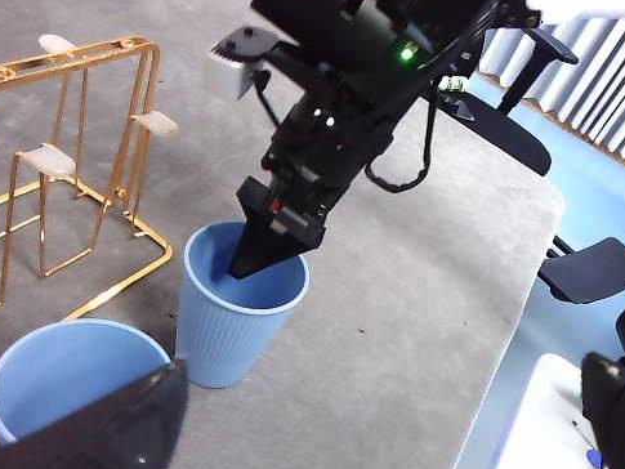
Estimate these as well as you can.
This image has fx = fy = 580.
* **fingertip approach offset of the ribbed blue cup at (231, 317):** 0.222 m
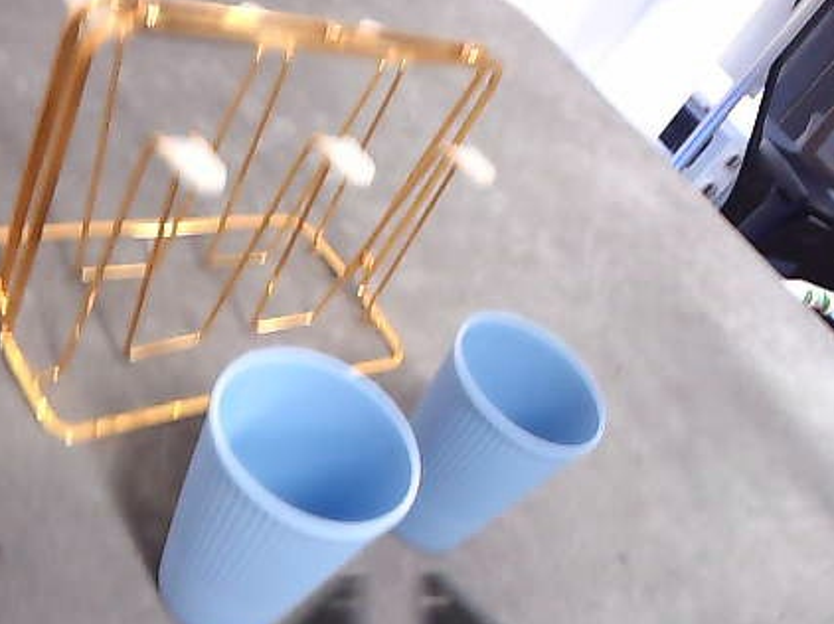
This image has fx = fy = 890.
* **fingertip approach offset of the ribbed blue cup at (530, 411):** 0.321 m
